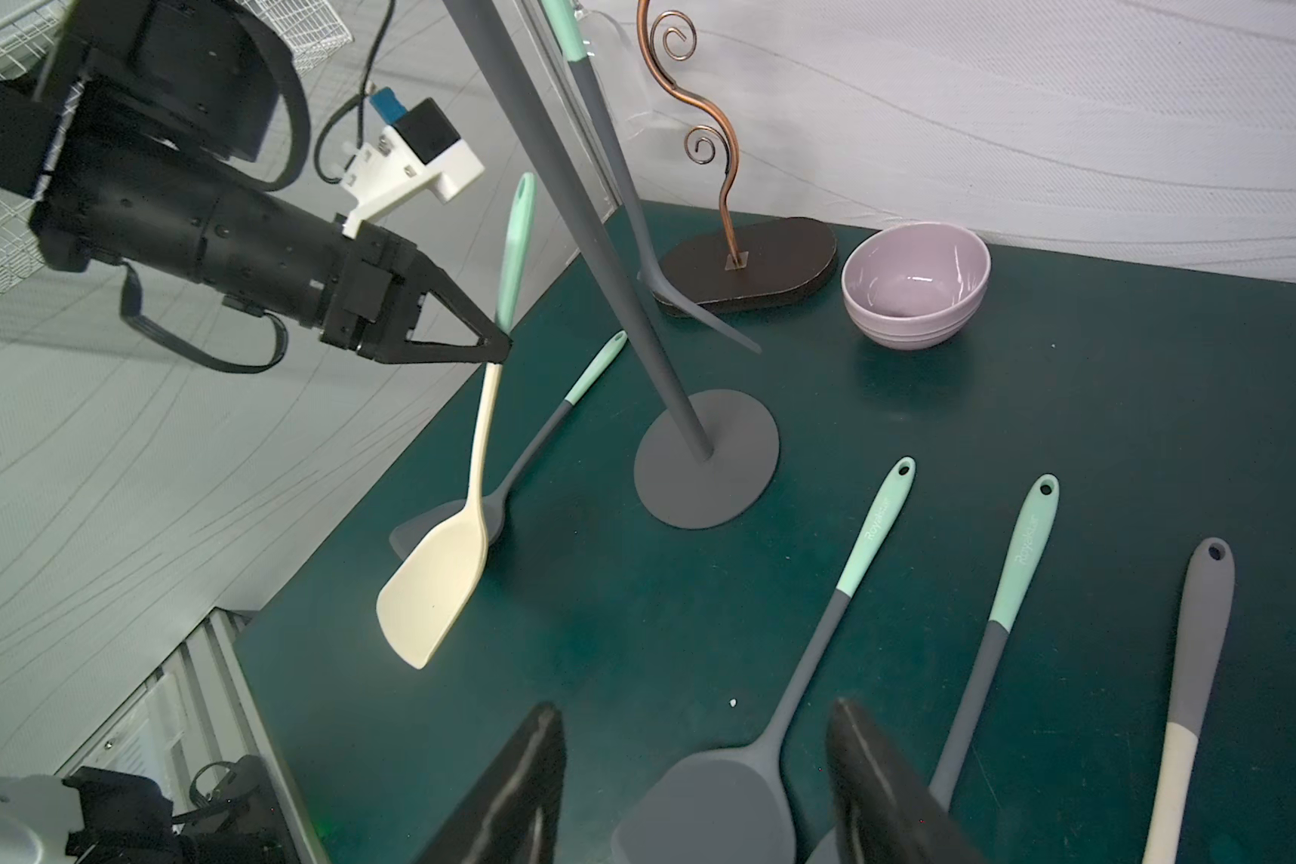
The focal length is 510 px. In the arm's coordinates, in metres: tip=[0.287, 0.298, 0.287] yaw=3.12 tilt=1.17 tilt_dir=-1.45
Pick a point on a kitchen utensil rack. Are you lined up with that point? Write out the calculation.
Kitchen utensil rack: at (601, 259)
Going straight down, the gripper lands at: (836, 835)
Gap right in the image ≈ -0.073 m
Gap up in the image ≈ 0.252 m
Image right, in the arm's axes = (cos(yaw), sin(yaw)) = (cos(3.12), sin(3.12)) = (-1.000, 0.022)
Image up, in the arm's axes = (-sin(yaw), cos(yaw)) = (-0.022, -1.000)
Move = gap right × image right + gap up × image up = -0.073 × (-1.000, 0.022) + 0.252 × (-0.022, -1.000) = (0.067, -0.254) m
New position = tip + move = (0.287, 0.298) + (0.067, -0.254) = (0.354, 0.044) m
Length of the move = √(0.067² + (-0.254)²) = 0.263 m
Lined up (within 0.02 m)? 0.263 ≥ 0.02, so no
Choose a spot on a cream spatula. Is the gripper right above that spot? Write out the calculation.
Cream spatula: at (435, 579)
Going straight down, the gripper lands at: (836, 835)
Gap right in the image ≈ -0.247 m
Gap up in the image ≈ 0.135 m
Image right, in the arm's axes = (cos(yaw), sin(yaw)) = (cos(3.12), sin(3.12)) = (-1.000, 0.022)
Image up, in the arm's axes = (-sin(yaw), cos(yaw)) = (-0.022, -1.000)
Move = gap right × image right + gap up × image up = -0.247 × (-1.000, 0.022) + 0.135 × (-0.022, -1.000) = (0.244, -0.140) m
New position = tip + move = (0.287, 0.298) + (0.244, -0.140) = (0.531, 0.158) m
Length of the move = √(0.244² + (-0.140)²) = 0.281 m
Lined up (within 0.02 m)? 0.281 ≥ 0.02, so no
